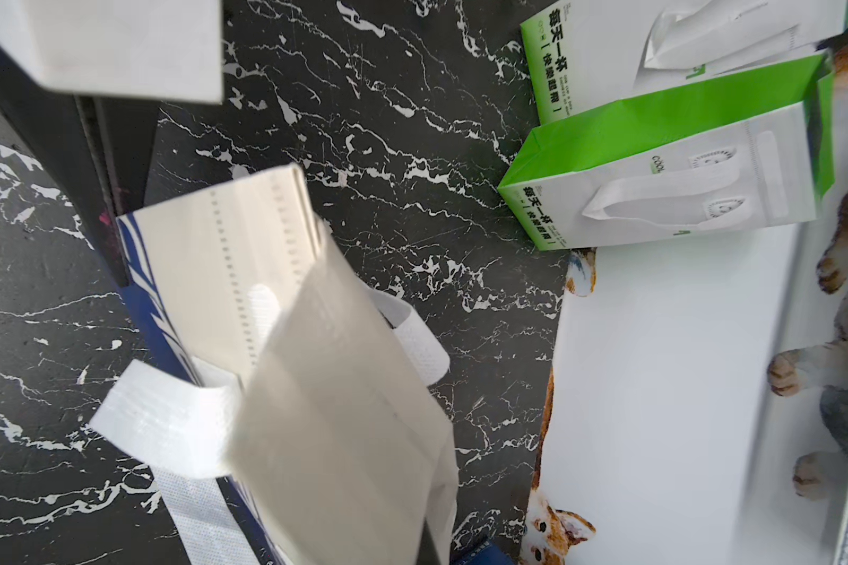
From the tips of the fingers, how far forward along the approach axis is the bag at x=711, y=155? 25.3cm.
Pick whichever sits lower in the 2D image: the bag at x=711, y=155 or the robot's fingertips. The robot's fingertips.
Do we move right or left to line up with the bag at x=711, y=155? Right.
